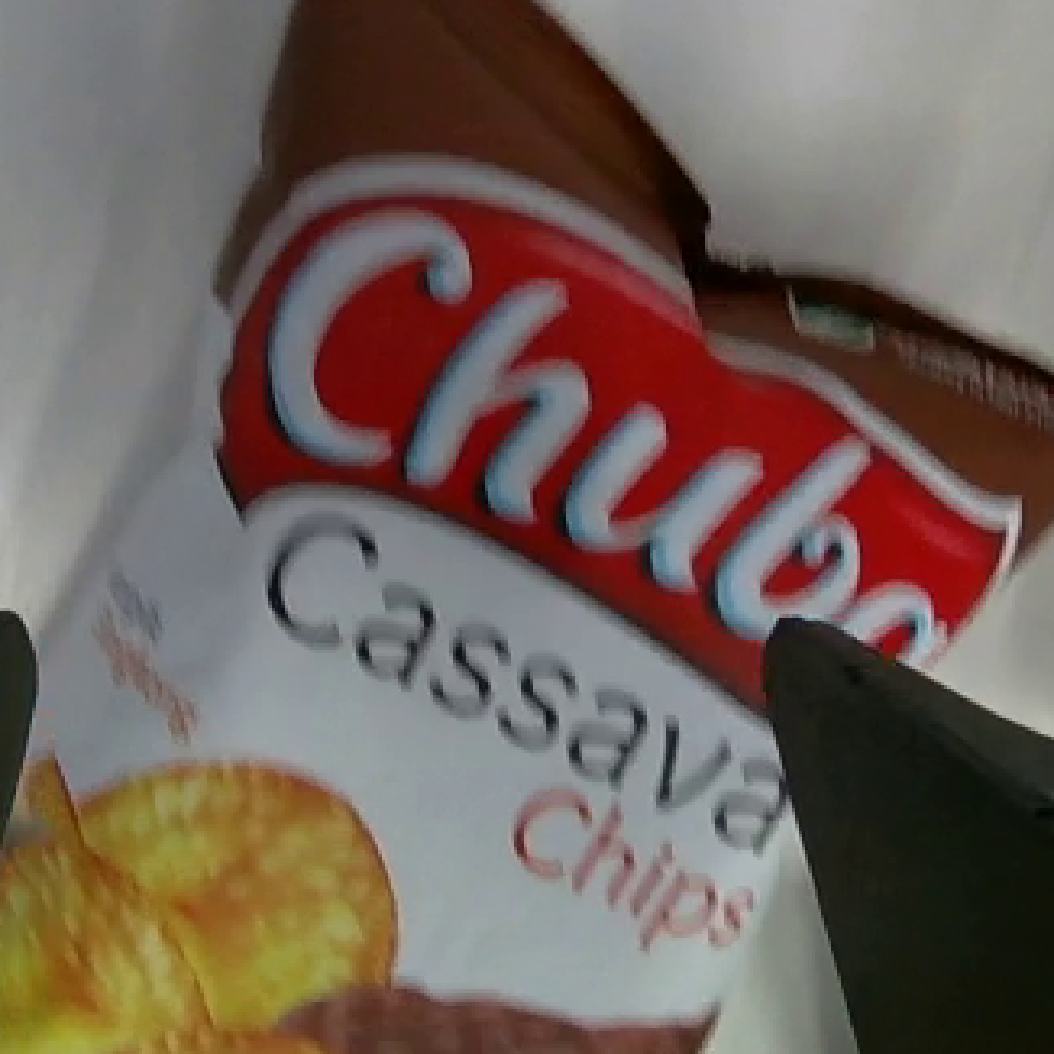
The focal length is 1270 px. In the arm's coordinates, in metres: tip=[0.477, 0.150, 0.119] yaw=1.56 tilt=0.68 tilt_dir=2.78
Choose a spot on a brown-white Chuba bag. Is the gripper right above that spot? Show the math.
Brown-white Chuba bag: at (399, 861)
Where the gripper would land: (346, 551)
Offset right in the image: about 0.007 m
Offset up in the image: about -0.047 m
Image right, in the arm's axes = (cos(yaw), sin(yaw)) = (cos(1.56), sin(1.56)) = (0.011, 1.000)
Image up, in the arm's axes = (-sin(yaw), cos(yaw)) = (-1.000, 0.011)
Move = offset right * image right + offset up * image up = 0.007 * (0.011, 1.000) + (-0.047) * (-1.000, 0.011) = (0.047, 0.006) m
New position = tip + move = (0.477, 0.150) + (0.047, 0.006) = (0.524, 0.156) m
Distance to move = sqrt(0.047^2 + 0.006^2) = 0.047 m
Lined up (within 0.02 m)? 0.047 >= 0.02, so no
